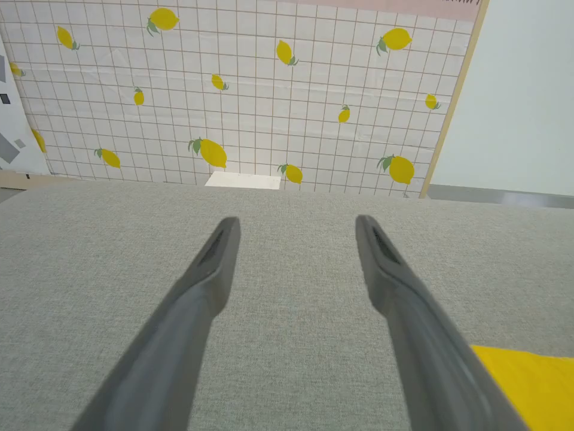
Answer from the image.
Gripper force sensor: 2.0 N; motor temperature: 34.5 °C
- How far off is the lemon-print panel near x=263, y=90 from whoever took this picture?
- approx. 31 inches
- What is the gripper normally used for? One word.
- Grasping
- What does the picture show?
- Two dark gripper fingers reach over a grey, fabric-like surface with a patterned backdrop behind it.
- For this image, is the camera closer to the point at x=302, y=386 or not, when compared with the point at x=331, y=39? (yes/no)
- yes
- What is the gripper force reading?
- 2.0 N
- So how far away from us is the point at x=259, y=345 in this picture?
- approx. 8 inches
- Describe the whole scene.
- A wide grey textured surface fills the lower part of the view, with two blurry gripper fingers in front and a bright yellow patch at the lower right. Behind it stands a white gridded backdrop printed with yellow lemons, and a plain pale area is visible to the right.
